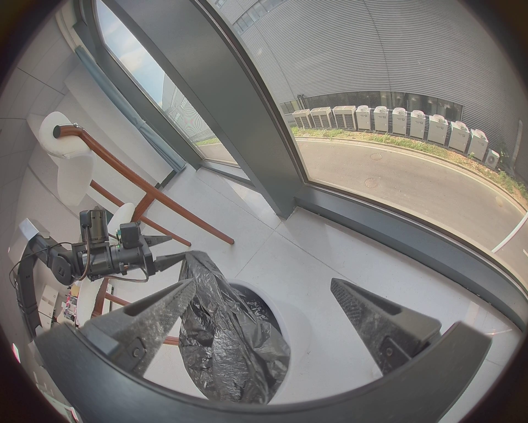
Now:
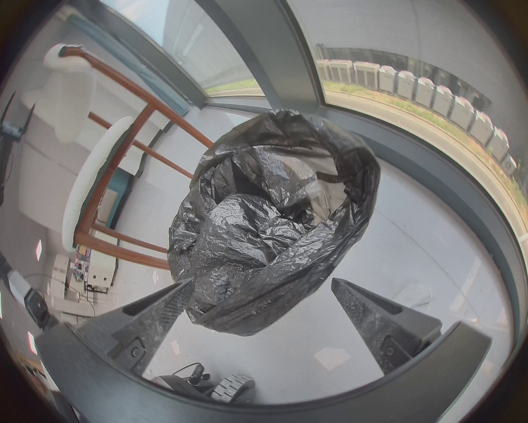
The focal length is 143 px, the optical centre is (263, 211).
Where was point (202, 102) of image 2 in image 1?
[198, 163]
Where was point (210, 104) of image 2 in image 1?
[205, 166]
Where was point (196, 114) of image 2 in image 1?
[192, 174]
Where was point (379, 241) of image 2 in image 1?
hidden
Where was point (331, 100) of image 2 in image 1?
[313, 176]
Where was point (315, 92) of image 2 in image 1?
[297, 173]
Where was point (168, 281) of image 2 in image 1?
[169, 346]
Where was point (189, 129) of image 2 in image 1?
[186, 215]
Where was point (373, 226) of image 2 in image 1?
hidden
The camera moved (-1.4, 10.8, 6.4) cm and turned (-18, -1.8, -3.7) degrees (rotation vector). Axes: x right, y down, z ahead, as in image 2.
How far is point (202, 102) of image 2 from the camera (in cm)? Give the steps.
Same point in image 1: (198, 163)
Lens distortion: too large to triangulate
Depth ≈ 126.0 cm
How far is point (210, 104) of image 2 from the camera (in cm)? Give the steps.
Same point in image 1: (205, 166)
Lens distortion: too large to triangulate
Depth ≈ 114.3 cm
